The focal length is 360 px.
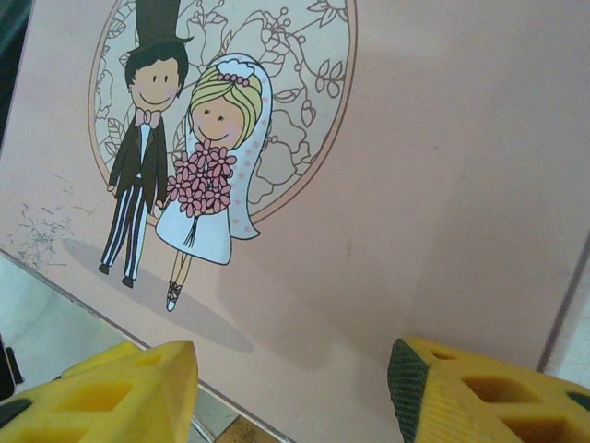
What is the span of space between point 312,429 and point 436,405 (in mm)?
48

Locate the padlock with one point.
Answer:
[238, 432]

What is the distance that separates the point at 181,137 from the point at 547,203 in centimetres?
10.5

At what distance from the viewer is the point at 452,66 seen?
8.3 centimetres

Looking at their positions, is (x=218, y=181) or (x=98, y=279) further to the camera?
(x=98, y=279)

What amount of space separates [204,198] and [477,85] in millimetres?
82

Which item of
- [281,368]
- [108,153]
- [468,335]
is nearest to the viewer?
[468,335]

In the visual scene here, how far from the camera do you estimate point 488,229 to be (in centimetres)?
8.0

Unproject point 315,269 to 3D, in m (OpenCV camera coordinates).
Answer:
(0.007, 0.013, 0.099)

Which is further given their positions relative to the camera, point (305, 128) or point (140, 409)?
point (305, 128)

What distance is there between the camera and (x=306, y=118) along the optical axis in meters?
0.100

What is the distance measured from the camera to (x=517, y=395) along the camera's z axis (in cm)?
6.6

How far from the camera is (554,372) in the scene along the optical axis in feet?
0.253

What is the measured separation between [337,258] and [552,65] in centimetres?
6.3

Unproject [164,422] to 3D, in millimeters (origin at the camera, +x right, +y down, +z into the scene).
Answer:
(-25, 39, 70)

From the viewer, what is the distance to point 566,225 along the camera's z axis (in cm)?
7.4

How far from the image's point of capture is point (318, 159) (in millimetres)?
98

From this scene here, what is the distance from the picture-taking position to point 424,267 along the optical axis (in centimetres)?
8.6
